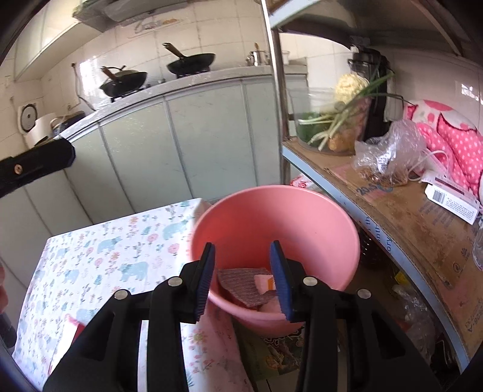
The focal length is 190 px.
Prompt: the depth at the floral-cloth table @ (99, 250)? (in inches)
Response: About 11.5in

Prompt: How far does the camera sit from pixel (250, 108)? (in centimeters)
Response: About 89.2cm

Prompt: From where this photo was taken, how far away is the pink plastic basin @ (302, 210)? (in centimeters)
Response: About 31.3cm

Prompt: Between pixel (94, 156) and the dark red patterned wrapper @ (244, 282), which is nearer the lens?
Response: The dark red patterned wrapper @ (244, 282)

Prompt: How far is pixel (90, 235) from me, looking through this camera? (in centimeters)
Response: About 32.8cm

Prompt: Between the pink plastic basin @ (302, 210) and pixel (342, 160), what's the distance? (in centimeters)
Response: About 17.0cm

